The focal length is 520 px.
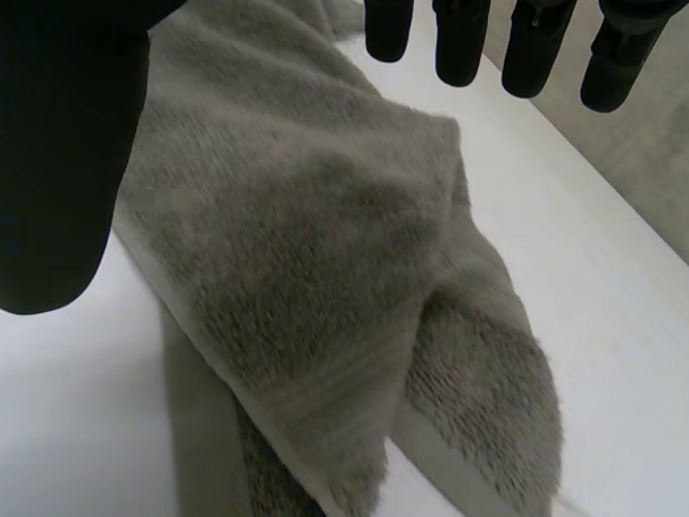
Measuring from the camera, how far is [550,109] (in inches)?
28.40

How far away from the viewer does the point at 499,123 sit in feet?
1.90

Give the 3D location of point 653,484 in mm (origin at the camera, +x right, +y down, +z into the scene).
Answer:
(170, 124, 275)

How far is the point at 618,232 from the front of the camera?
0.55m

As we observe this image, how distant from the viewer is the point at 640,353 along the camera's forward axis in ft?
1.22

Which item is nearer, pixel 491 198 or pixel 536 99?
pixel 491 198

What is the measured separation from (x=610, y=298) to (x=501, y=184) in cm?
13.0

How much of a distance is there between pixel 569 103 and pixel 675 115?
134 mm

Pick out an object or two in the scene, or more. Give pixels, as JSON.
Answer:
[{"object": "towel", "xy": [302, 249]}]

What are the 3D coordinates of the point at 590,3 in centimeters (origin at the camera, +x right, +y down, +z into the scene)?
(32.1, -33.3, 67.1)

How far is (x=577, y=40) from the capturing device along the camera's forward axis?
688mm

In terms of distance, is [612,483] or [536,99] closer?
[612,483]

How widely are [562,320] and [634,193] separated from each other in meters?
0.41

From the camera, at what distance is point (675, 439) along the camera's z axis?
317 mm

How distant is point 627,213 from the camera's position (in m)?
0.62

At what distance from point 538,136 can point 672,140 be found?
6.29 inches

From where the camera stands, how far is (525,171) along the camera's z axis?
512 millimetres

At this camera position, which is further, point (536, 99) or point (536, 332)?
point (536, 99)
